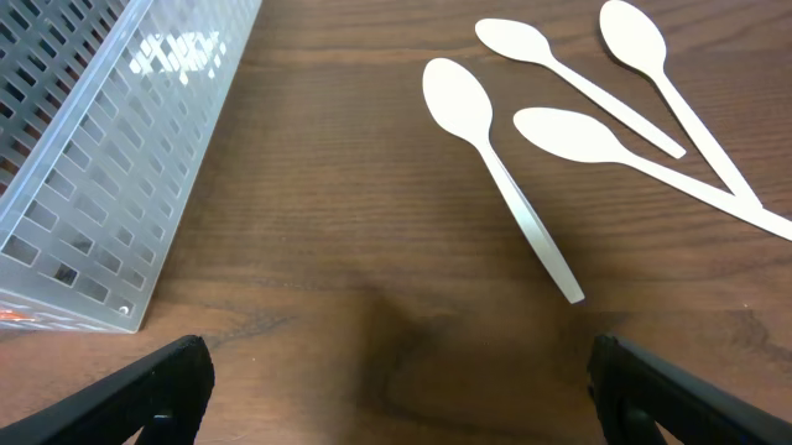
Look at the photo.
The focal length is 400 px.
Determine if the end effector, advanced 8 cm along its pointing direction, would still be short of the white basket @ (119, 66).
yes
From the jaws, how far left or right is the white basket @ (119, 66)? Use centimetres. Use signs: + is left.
+12.2
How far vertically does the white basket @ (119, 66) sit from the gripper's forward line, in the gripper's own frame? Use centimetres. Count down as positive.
-6.0
